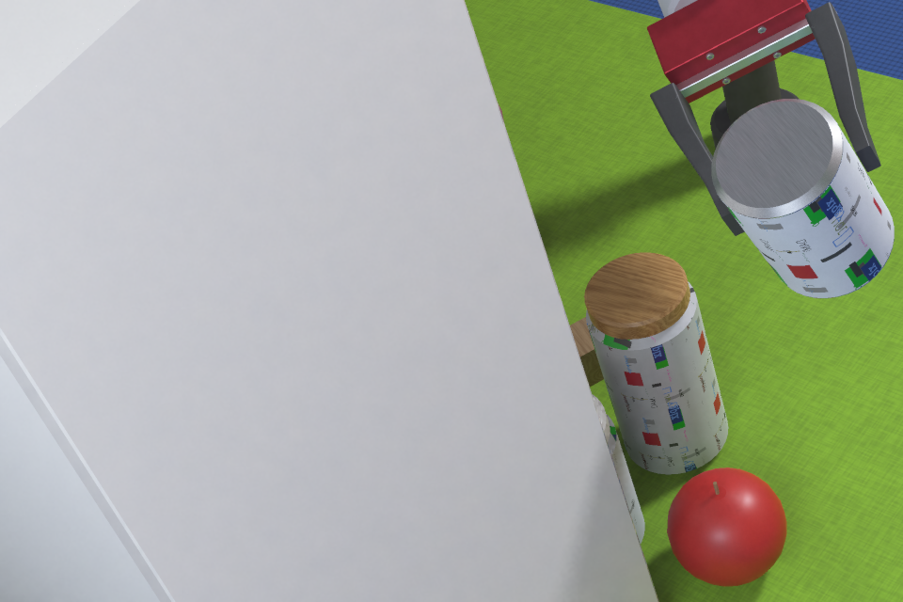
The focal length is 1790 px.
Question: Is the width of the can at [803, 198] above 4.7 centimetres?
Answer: yes

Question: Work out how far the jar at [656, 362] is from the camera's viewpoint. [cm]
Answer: 114.4 centimetres

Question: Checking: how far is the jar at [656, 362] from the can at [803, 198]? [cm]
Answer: 22.6 centimetres

